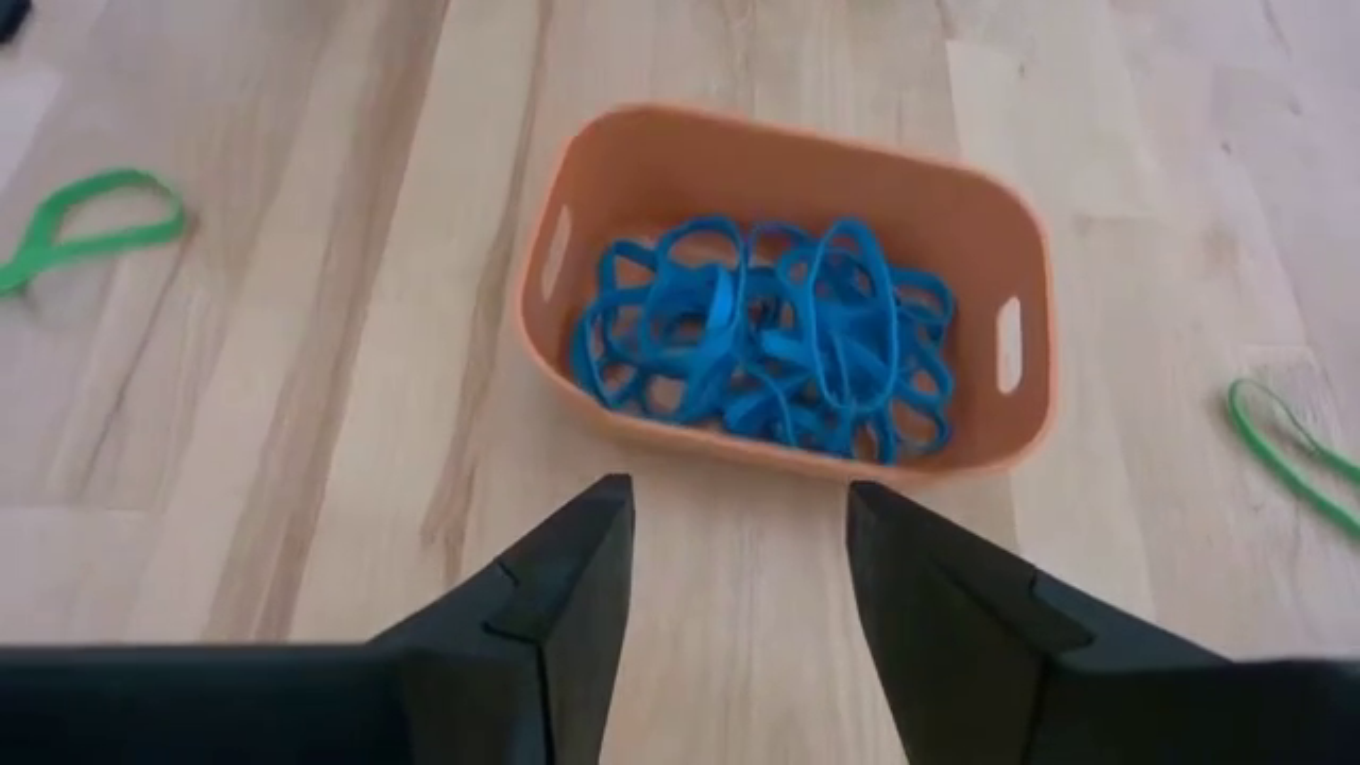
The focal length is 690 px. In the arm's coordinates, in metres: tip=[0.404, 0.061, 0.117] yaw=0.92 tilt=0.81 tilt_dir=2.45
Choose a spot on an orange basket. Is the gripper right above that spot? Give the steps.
Orange basket: pixel (664, 166)
Going straight down, the gripper lands at: (698, 611)
Offset right in the image ≈ -0.015 m
Offset up in the image ≈ 0.140 m
Image right, in the arm's axes = (cos(yaw), sin(yaw)) = (cos(0.92), sin(0.92)) = (0.606, 0.796)
Image up, in the arm's axes = (-sin(yaw), cos(yaw)) = (-0.796, 0.606)
Move = offset right × image right + offset up × image up = -0.015 × (0.606, 0.796) + 0.140 × (-0.796, 0.606) = (-0.121, 0.073) m
New position = tip + move = (0.404, 0.061) + (-0.121, 0.073) = (0.283, 0.134) m
Length of the move = √((-0.121)² + 0.073²) = 0.141 m
Lined up (within 0.02 m)? 0.141 ≥ 0.02, so no
